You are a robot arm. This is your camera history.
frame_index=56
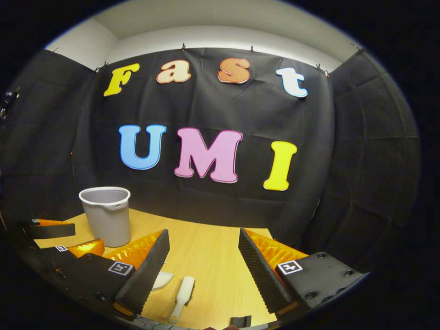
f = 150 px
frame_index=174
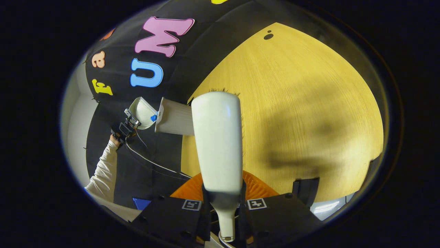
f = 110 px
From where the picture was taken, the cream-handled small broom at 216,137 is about 3.3 in away.
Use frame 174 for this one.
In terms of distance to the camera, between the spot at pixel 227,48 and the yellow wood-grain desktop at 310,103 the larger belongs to the spot at pixel 227,48.
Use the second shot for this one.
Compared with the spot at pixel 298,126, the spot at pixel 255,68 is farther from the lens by 6.1 in.
